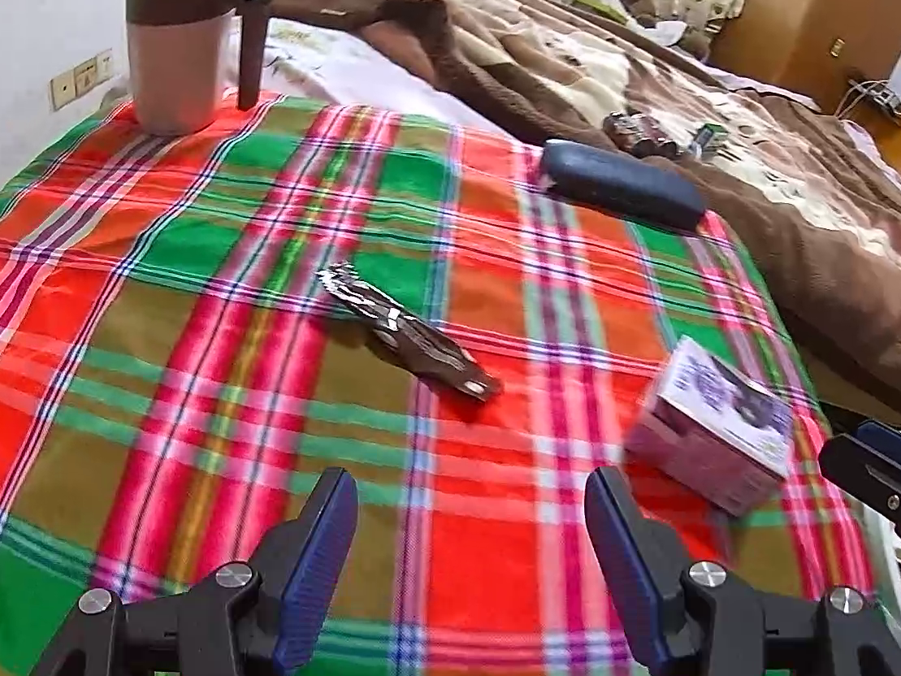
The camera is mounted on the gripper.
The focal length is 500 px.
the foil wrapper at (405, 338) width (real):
0.9 inches.
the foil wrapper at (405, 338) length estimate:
3.7 inches.
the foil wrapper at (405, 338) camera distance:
8.4 inches.
